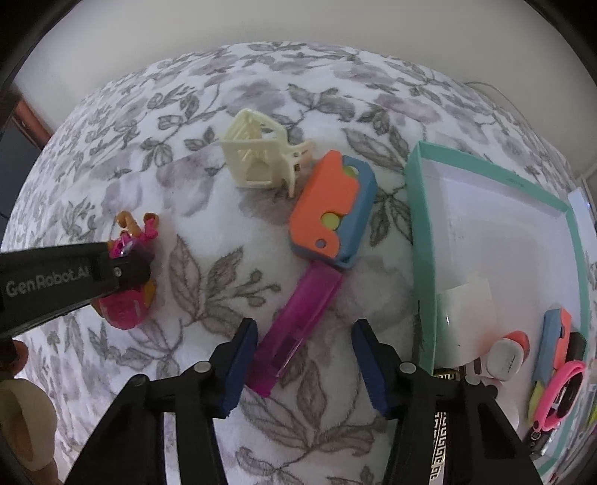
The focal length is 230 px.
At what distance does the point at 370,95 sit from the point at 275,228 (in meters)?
0.18

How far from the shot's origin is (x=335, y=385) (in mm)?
117

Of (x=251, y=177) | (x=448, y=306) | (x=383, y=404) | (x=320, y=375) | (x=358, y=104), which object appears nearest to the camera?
(x=383, y=404)

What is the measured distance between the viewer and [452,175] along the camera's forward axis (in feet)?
0.47

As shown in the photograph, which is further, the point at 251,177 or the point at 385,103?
the point at 385,103

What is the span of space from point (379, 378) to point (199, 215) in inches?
5.76

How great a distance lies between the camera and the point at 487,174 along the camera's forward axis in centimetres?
13.2

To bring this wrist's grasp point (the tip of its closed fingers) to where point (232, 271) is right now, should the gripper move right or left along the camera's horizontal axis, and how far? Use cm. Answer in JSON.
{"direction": "left", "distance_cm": 4.4}

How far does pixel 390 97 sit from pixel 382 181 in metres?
0.12

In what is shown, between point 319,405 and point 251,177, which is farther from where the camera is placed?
point 251,177

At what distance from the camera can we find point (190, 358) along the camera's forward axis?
0.400ft

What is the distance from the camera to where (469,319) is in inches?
3.73

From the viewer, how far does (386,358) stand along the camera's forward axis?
0.08 m

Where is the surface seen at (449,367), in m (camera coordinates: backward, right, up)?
(-0.094, 0.078, -0.055)

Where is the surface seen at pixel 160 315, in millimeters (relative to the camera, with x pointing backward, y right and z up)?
(-130, -95, -35)

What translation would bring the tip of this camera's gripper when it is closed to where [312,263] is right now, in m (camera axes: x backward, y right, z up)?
(-0.002, 0.005, 0.036)

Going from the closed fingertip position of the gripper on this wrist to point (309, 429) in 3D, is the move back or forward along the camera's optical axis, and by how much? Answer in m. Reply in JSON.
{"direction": "back", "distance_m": 0.020}

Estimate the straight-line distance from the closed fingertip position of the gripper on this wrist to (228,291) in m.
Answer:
0.05

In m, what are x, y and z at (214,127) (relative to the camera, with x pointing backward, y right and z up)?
(-0.173, -0.080, 0.125)

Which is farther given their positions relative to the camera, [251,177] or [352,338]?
[251,177]

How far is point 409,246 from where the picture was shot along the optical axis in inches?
5.46

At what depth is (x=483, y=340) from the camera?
91mm

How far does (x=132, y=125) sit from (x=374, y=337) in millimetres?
341

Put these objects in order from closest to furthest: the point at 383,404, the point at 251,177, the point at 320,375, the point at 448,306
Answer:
1. the point at 383,404
2. the point at 448,306
3. the point at 320,375
4. the point at 251,177

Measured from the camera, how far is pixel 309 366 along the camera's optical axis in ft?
0.39

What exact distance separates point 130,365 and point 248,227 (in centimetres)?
13.4

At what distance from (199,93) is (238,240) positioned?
0.21 m
